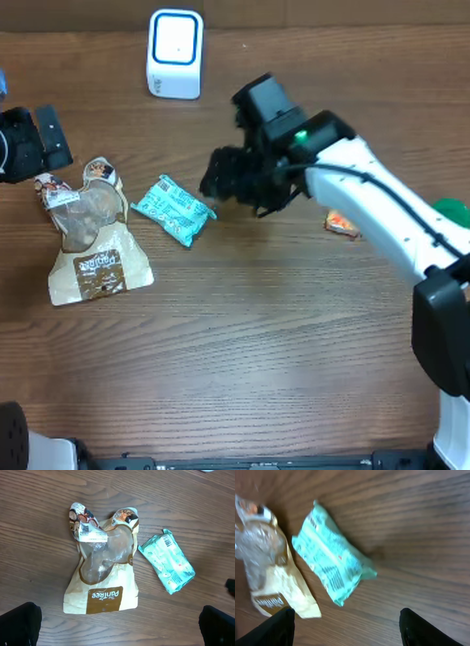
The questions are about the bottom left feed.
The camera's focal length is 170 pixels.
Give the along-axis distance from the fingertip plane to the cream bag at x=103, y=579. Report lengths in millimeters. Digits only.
191
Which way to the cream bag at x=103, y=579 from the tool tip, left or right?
left
